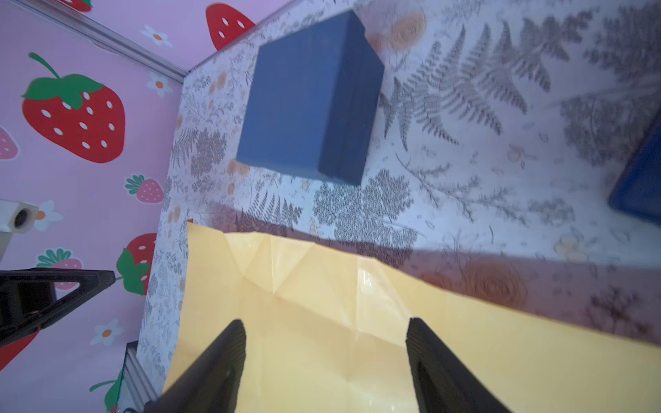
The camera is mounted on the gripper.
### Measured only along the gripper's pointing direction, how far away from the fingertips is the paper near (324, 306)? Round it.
0.12 m.

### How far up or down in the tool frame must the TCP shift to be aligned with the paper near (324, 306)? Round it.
Down by 0.12 m.

